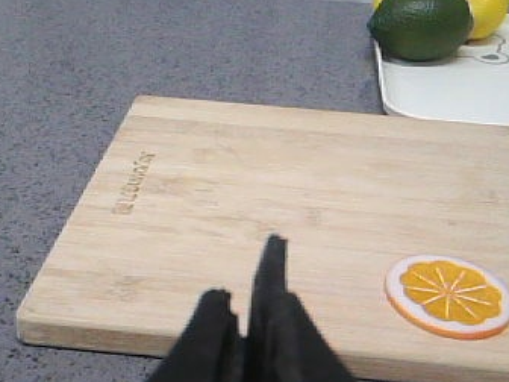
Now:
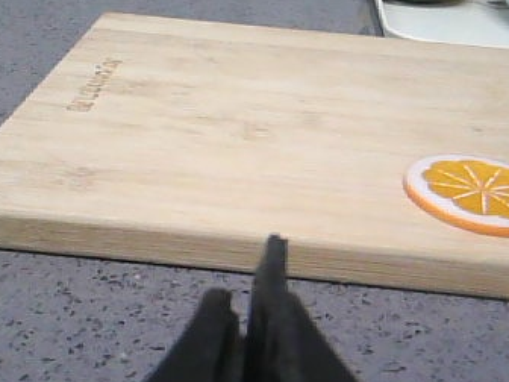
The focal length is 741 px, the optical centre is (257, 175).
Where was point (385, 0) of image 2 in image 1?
[386, 61]
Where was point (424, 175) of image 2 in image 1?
[402, 278]
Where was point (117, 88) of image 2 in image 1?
[152, 187]
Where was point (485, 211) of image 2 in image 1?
[447, 316]
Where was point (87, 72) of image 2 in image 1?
[126, 168]
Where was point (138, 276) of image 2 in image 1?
hidden
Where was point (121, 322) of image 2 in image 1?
out of view
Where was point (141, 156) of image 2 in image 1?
[174, 262]
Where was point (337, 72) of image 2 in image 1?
[337, 159]
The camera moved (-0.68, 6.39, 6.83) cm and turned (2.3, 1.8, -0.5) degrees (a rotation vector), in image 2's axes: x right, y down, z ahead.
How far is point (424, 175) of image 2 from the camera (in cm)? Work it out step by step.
Match in image 1: (402, 278)
Lens distortion: small
With the camera's turn undone = (402, 278) rotated by (-2.3, -1.8, 0.5) degrees = (378, 309)
Parallax in y = 309 - 175 = 134 px
Pixels from centre = 309 - 175 = 134 px
Depth = (focal length * move down - pixels from centre * move ahead) / parallax = (741 * 6.39 - 134 * 6.83) / 134 = (4734.99 - 915.22) / 134 = 3819.77 / 134 = 28.5 cm
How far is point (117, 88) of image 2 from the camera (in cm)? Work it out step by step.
Match in image 1: (152, 187)
Lens distortion: small
With the camera's turn undone = (152, 187) rotated by (-2.3, -1.8, 0.5) degrees = (128, 216)
Parallax in y = 216 - 88 = 128 px
Pixels from centre = 216 - 175 = 41 px
Depth = (focal length * move down - pixels from centre * move ahead) / parallax = (741 * 6.39 - 41 * 6.83) / 128 = (4734.99 - 280.03) / 128 = 4454.96 / 128 = 34.8 cm
